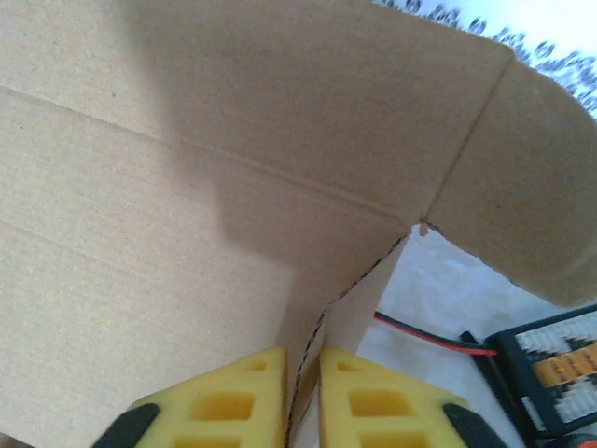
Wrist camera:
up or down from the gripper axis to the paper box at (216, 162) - up
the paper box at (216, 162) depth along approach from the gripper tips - 31 mm
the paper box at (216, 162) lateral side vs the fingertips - left
